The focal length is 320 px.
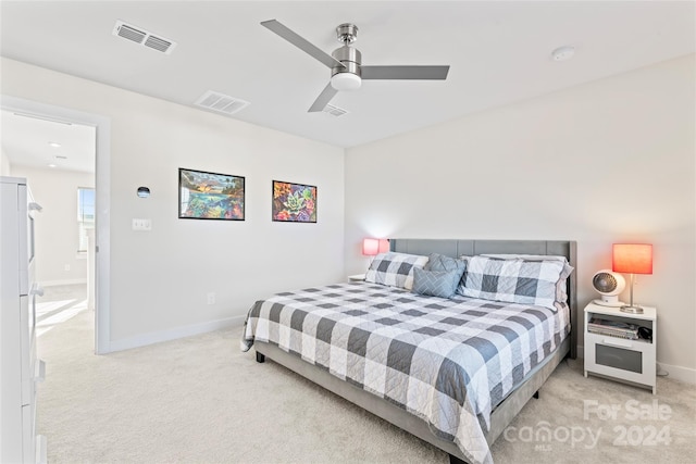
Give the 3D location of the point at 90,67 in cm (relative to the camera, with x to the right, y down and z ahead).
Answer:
(-225, -143, 278)

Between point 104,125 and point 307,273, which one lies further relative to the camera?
point 307,273

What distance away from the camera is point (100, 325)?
3.07 m

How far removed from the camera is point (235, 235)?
4.09 meters

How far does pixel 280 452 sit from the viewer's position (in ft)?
5.68

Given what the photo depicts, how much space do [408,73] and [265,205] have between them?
2.80 metres

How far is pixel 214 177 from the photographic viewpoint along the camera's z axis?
12.7 feet

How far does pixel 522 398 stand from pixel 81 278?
925 centimetres

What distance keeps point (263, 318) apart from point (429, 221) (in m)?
2.52

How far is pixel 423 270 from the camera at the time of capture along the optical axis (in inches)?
130

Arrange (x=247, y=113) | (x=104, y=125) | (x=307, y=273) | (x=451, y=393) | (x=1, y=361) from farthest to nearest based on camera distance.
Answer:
(x=307, y=273)
(x=247, y=113)
(x=104, y=125)
(x=451, y=393)
(x=1, y=361)

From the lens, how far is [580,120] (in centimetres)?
304

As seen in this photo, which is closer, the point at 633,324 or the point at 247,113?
the point at 633,324

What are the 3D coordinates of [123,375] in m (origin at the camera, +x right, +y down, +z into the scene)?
(-1.86, 1.19, 2.63)

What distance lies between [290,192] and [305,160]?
0.58m

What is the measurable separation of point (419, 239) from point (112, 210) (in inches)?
138

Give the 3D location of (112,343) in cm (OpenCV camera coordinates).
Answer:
(-231, 110, 312)

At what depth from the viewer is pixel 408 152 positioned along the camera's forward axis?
447 centimetres

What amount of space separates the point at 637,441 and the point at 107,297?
167 inches

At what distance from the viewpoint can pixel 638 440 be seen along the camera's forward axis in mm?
1827

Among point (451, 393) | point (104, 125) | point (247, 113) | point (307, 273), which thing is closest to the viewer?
point (451, 393)

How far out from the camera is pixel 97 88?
3076 millimetres
